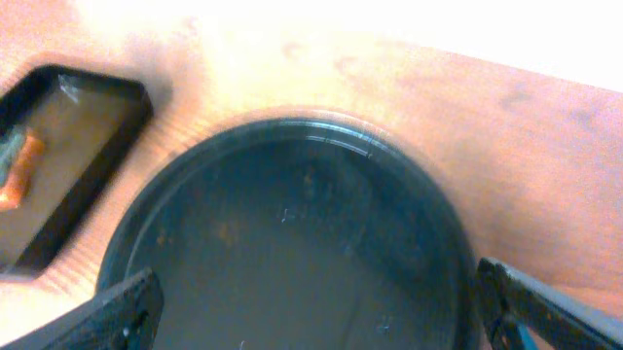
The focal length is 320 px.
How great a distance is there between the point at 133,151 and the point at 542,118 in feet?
1.738

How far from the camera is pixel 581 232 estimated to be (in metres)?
0.327

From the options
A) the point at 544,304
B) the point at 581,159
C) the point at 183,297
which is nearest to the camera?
the point at 544,304

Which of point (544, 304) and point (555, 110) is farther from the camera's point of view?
point (555, 110)

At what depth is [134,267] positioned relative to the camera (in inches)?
12.52

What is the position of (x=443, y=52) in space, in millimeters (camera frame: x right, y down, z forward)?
(205, -185, 478)

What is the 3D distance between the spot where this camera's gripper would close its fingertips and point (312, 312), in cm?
22.0

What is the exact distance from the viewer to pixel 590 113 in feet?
1.339

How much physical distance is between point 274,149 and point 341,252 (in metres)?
0.148

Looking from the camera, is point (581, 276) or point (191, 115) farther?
point (191, 115)

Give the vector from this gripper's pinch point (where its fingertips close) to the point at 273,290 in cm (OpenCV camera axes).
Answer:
(-3.4, 7.8, 21.0)

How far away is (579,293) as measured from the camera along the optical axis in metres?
0.297

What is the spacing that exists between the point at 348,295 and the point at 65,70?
0.482m

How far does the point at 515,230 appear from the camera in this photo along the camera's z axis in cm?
33.0

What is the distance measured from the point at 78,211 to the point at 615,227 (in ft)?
1.896

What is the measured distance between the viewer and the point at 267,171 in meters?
0.372

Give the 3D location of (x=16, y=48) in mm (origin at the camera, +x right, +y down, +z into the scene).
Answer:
(-485, -208, 520)

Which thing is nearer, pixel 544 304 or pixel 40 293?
pixel 544 304

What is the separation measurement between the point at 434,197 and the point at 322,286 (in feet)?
0.488

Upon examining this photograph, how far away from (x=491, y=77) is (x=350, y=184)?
0.900ft

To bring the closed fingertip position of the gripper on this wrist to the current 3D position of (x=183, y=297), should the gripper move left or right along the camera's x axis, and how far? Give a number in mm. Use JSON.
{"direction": "left", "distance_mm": 120}

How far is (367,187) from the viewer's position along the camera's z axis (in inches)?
14.09

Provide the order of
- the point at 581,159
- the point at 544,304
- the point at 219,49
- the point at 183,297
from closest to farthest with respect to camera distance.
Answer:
the point at 544,304, the point at 183,297, the point at 581,159, the point at 219,49

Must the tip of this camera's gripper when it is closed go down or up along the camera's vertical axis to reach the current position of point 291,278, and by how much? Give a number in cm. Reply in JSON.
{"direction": "down", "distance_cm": 6.8}

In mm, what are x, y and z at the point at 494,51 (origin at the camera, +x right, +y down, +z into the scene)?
(266, -176, 449)

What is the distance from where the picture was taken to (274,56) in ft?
1.590

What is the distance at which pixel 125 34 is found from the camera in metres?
0.528
